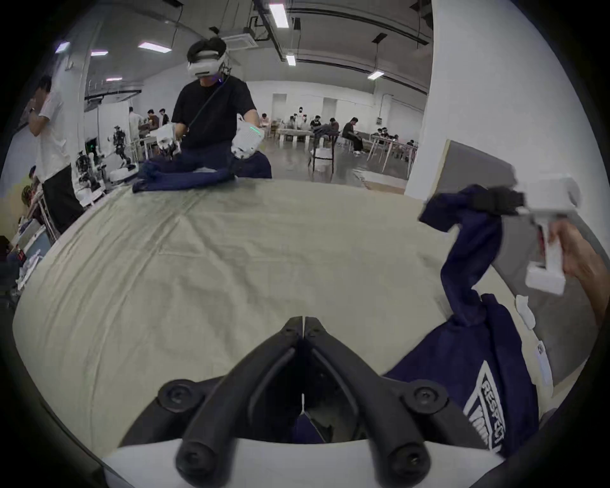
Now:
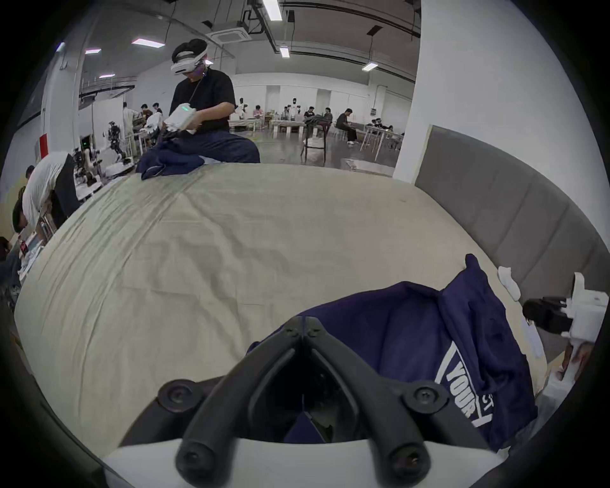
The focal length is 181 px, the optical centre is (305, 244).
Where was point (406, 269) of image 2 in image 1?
[436, 312]
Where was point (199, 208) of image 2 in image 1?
[205, 235]
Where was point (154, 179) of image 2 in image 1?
[155, 193]
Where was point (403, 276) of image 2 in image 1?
[433, 320]
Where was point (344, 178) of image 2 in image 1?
[361, 198]
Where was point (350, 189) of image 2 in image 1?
[370, 212]
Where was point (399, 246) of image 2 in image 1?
[427, 283]
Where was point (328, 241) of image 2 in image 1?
[356, 283]
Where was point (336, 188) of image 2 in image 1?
[355, 211]
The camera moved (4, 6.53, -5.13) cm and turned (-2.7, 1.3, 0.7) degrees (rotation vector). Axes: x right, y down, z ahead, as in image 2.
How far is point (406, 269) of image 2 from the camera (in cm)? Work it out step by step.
In image 1: (436, 312)
Lens distortion: too large to triangulate
Depth ~ 34.9 cm
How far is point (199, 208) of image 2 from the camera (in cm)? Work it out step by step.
In image 1: (205, 235)
Lens distortion: too large to triangulate
Depth ~ 44.6 cm
